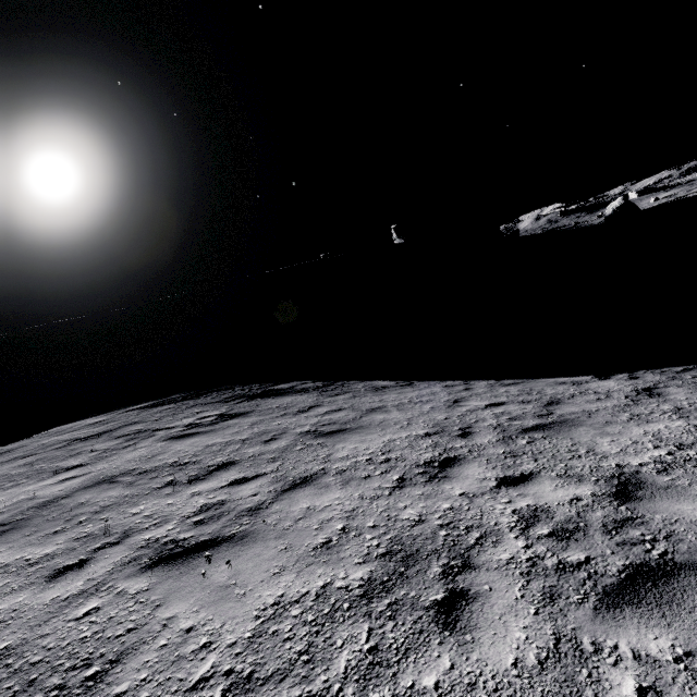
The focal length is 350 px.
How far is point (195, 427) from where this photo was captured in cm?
983

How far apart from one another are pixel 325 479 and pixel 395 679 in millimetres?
3291

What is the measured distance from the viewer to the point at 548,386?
31.7 ft

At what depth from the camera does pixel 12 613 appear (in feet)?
10.8

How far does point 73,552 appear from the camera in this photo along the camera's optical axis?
14.1 feet

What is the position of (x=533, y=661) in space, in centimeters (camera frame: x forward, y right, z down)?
(212, 112, 190)

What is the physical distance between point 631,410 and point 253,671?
7.68m

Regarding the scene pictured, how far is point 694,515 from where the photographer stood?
10.8ft

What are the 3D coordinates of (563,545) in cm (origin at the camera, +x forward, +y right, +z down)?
(314, 194, 177)

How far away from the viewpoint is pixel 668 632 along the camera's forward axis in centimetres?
218

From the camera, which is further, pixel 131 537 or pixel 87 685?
pixel 131 537

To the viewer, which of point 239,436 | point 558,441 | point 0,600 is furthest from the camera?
point 239,436

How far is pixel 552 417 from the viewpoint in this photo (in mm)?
6941

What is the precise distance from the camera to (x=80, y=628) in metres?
2.96

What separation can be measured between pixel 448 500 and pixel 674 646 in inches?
89.0

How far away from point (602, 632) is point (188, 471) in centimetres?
644

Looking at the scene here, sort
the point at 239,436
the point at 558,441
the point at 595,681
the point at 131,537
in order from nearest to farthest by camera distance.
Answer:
the point at 595,681 → the point at 131,537 → the point at 558,441 → the point at 239,436

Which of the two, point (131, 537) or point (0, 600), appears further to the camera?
point (131, 537)

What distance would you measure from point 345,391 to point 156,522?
310 inches

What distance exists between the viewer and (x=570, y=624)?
233cm

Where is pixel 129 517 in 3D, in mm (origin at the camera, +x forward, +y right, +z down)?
(4930, -3104, 2396)

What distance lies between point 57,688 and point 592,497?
5.02 m

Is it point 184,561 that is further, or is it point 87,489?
point 87,489
